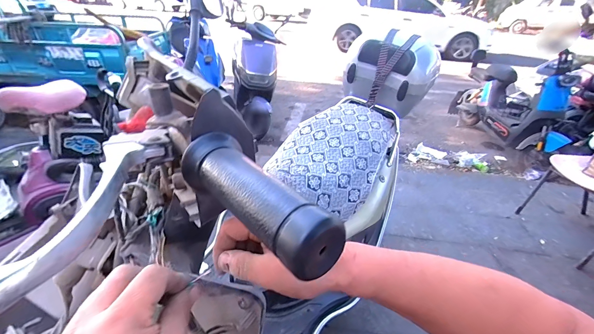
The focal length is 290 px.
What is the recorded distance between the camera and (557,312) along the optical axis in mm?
278

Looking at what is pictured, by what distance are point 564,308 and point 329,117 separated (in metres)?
0.881

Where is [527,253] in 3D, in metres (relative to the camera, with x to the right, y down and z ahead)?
(1.359, 0.509, 1.688)

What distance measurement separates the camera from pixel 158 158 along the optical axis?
215 mm

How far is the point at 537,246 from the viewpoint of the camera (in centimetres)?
174.7

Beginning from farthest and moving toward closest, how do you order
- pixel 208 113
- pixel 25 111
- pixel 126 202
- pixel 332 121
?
pixel 25 111 > pixel 332 121 > pixel 126 202 > pixel 208 113

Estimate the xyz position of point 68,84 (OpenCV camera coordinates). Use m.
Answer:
(-1.018, -0.366, 1.278)

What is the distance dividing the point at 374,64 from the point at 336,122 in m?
0.314

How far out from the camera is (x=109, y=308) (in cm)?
21.0

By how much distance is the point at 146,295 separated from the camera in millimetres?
224

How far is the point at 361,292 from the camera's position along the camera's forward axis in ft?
0.895

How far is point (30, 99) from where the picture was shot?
1161 millimetres

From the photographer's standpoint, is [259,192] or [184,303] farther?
[184,303]

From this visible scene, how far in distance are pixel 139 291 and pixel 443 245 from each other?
1.842 meters

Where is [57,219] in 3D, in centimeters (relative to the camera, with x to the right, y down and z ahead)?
(-40.3, 8.8, 48.3)

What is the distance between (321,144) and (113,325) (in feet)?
2.690

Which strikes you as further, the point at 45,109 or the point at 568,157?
the point at 568,157

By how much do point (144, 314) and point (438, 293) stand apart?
0.863ft

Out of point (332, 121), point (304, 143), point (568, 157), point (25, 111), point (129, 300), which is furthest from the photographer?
point (568, 157)

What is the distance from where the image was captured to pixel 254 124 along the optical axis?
9.120 feet

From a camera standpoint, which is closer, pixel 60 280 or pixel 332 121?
pixel 60 280

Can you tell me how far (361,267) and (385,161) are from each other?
840 mm

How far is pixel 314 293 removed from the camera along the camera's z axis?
26.7cm
